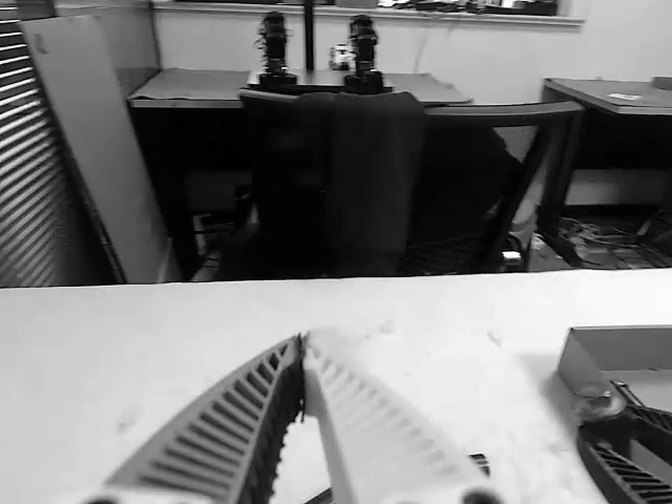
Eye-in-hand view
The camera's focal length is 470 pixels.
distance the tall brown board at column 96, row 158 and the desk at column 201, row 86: Approximately 55.7 cm.
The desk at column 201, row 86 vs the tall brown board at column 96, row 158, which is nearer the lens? That would be the tall brown board.
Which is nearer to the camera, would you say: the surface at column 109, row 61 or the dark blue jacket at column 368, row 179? The nearer one is the dark blue jacket at column 368, row 179.
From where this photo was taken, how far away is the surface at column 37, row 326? Around 45.8 cm.
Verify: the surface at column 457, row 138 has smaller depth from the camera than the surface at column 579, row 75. yes
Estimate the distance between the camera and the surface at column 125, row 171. Roughly 121.0 cm from the viewpoint.
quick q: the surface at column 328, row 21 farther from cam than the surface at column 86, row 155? yes
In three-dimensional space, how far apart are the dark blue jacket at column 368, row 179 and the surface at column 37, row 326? Around 40.4 cm.
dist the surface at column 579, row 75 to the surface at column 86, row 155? That's roughly 191.2 cm.
